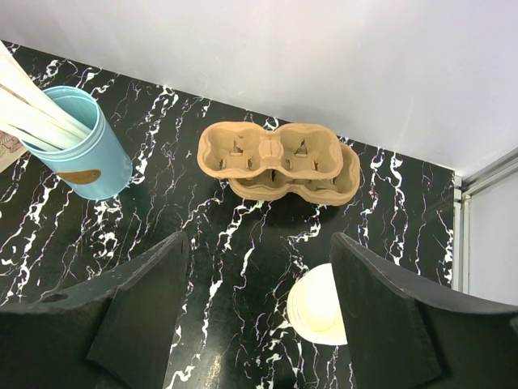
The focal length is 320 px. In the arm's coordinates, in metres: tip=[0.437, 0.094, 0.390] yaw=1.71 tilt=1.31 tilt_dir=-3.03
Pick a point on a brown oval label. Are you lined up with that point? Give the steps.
Brown oval label: at (83, 177)
Where the gripper would land if it went straight down: (238, 313)
Offset right in the picture ≈ -0.232 m
Offset up in the picture ≈ 0.176 m
Picture right, in the arm's axes = (cos(yaw), sin(yaw)) = (cos(1.71), sin(1.71)) = (-0.139, 0.990)
Picture up, in the arm's axes = (-sin(yaw), cos(yaw)) = (-0.990, -0.139)
Move = offset right × picture right + offset up × picture up = -0.232 × (-0.139, 0.990) + 0.176 × (-0.990, -0.139) = (-0.142, -0.254) m
Target = tip + move = (0.437, 0.094) + (-0.142, -0.254) = (0.295, -0.160) m
Length of the move = √((-0.142)² + (-0.254)²) = 0.291 m
Lined up (within 0.02 m)? 0.291 ≥ 0.02, so no
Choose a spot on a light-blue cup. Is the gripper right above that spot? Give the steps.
Light-blue cup: at (95, 168)
Where the gripper would land if it went straight down: (238, 313)
Offset right in the picture ≈ -0.213 m
Offset up in the picture ≈ 0.186 m
Picture right, in the arm's axes = (cos(yaw), sin(yaw)) = (cos(1.71), sin(1.71)) = (-0.139, 0.990)
Picture up, in the arm's axes = (-sin(yaw), cos(yaw)) = (-0.990, -0.139)
Move = offset right × picture right + offset up × picture up = -0.213 × (-0.139, 0.990) + 0.186 × (-0.990, -0.139) = (-0.155, -0.237) m
Target = tip + move = (0.437, 0.094) + (-0.155, -0.237) = (0.282, -0.143) m
Length of the move = √((-0.155)² + (-0.237)²) = 0.283 m
Lined up (within 0.02 m)? 0.283 ≥ 0.02, so no
